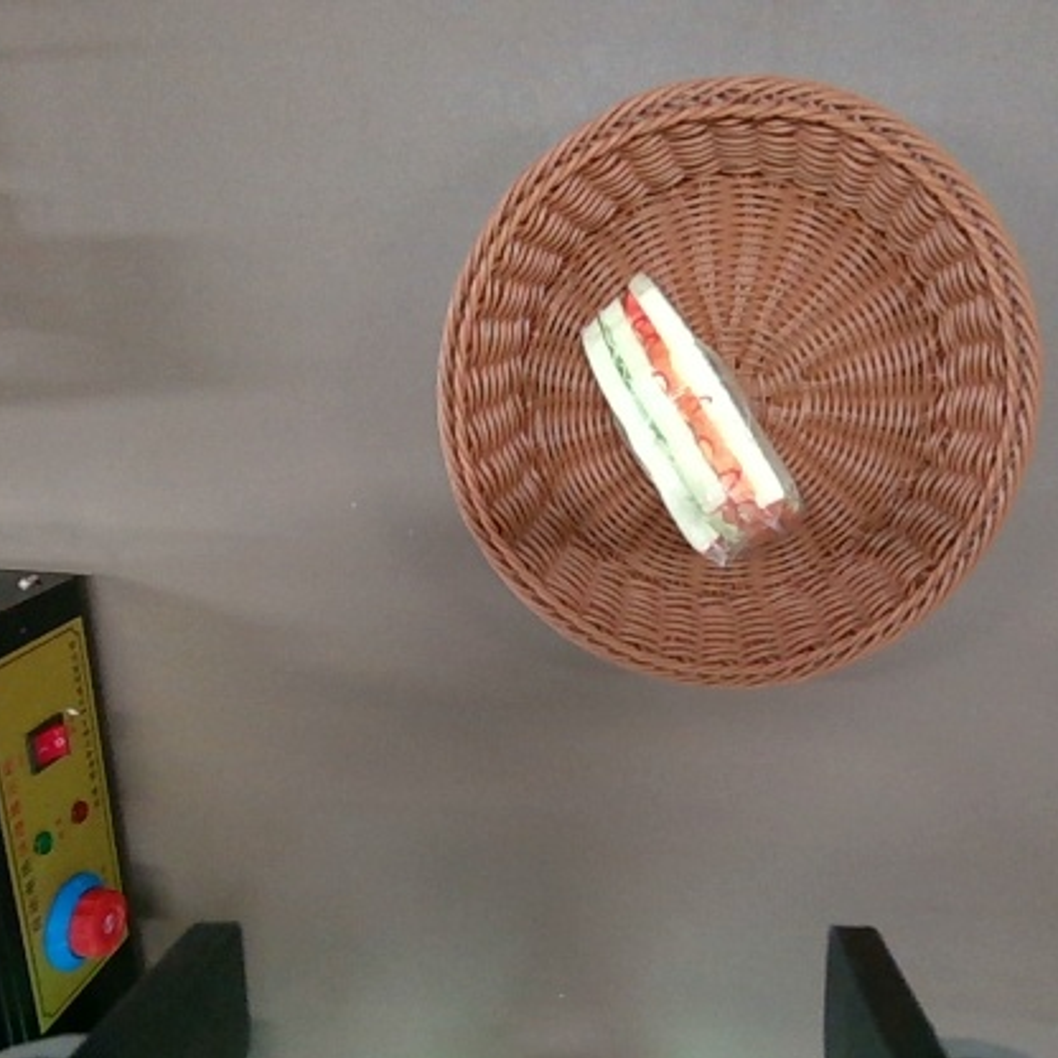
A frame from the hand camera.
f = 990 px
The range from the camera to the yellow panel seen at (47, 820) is 57.0 centimeters.
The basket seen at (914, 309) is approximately 29.0 centimeters in width.
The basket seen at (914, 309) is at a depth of 50.2 centimeters.
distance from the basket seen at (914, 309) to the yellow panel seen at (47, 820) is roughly 56.0 centimeters
